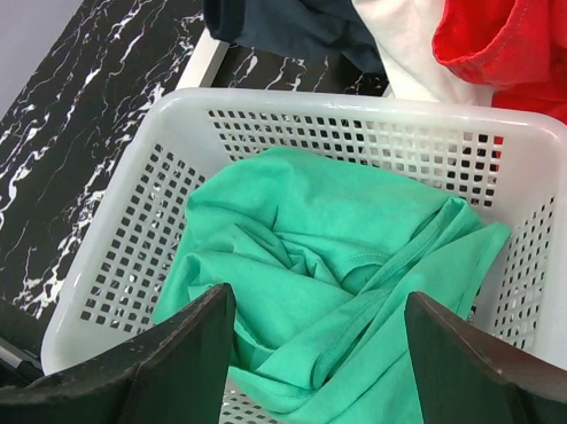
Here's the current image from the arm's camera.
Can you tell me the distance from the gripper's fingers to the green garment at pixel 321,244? The green garment at pixel 321,244 is 7.4 inches away.
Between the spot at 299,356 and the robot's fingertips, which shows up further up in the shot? In the shot, the robot's fingertips appear further up.
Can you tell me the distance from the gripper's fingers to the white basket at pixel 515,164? The white basket at pixel 515,164 is 9.2 inches away.
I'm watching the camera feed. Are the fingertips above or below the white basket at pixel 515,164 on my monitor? In the shot, the fingertips are below the white basket at pixel 515,164.
